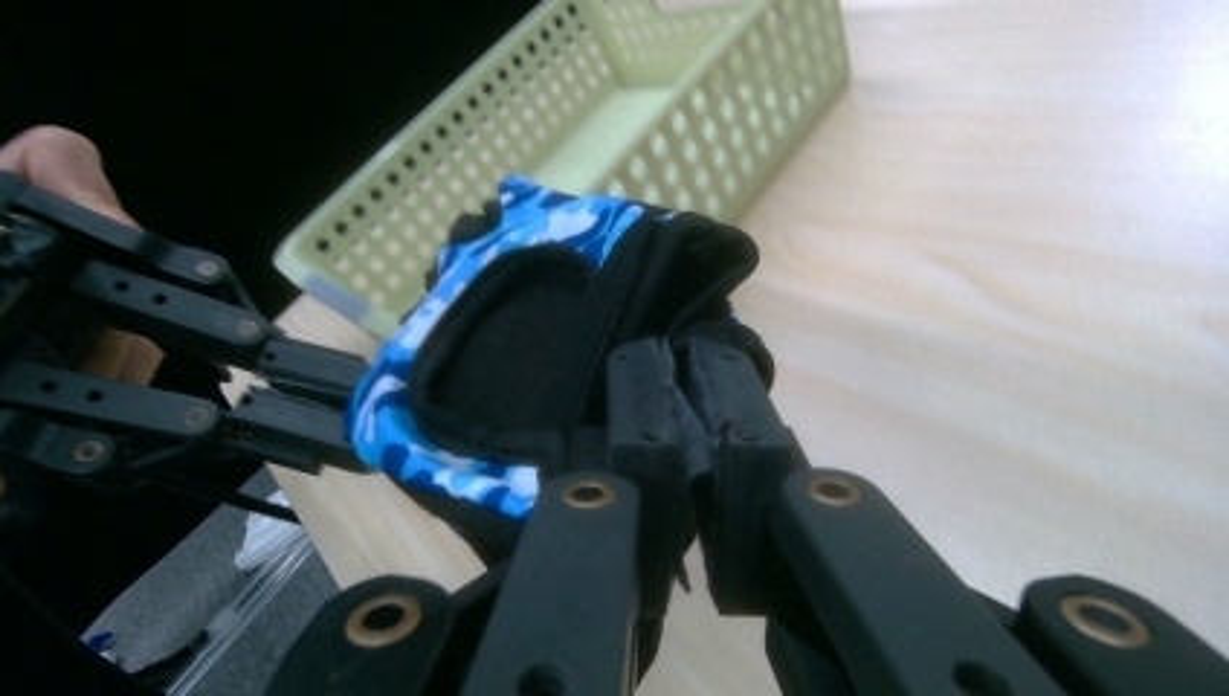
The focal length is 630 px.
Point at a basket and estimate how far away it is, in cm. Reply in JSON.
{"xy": [633, 100], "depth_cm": 46.0}
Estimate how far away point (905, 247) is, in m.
0.262
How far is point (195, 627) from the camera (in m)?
1.400
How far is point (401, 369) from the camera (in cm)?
12.8
